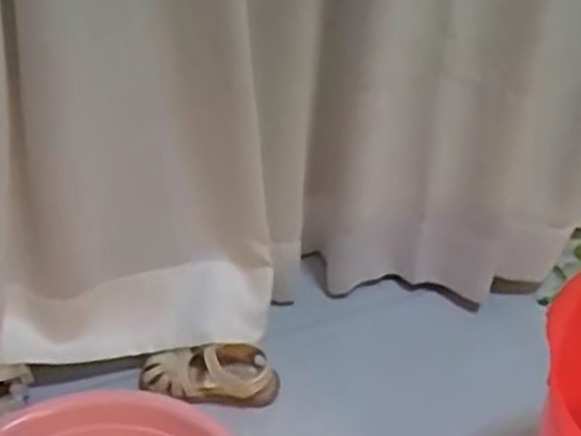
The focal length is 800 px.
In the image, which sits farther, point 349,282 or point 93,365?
point 349,282

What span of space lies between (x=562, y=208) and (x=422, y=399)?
0.308 meters

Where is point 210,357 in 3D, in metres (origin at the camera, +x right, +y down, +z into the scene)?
(-0.090, 0.156, 0.895)

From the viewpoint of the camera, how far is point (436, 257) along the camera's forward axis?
1042 millimetres

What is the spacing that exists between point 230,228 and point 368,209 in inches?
8.26

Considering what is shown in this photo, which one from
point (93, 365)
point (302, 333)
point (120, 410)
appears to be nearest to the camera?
point (120, 410)

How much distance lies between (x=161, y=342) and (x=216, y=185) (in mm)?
191

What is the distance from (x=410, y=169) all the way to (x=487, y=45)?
0.183 metres

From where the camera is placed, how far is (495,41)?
3.056 ft

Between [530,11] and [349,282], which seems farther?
[349,282]

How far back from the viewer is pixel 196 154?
2.648ft

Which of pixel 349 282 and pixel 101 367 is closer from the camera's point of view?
pixel 101 367

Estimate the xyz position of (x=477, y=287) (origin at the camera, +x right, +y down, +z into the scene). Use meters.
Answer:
(0.249, 0.093, 1.058)

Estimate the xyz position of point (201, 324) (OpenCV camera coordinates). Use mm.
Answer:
(-100, 121, 902)

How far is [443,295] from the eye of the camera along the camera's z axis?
1.061m

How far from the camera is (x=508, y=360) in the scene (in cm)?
103.6

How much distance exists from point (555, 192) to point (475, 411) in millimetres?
303

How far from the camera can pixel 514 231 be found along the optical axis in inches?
40.40

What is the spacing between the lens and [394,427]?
41.34 inches

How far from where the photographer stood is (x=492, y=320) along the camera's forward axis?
1034mm

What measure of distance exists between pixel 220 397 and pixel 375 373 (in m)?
0.244

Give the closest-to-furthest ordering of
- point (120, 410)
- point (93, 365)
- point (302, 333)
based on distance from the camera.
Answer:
point (120, 410)
point (93, 365)
point (302, 333)

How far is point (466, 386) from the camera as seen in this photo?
104.6cm
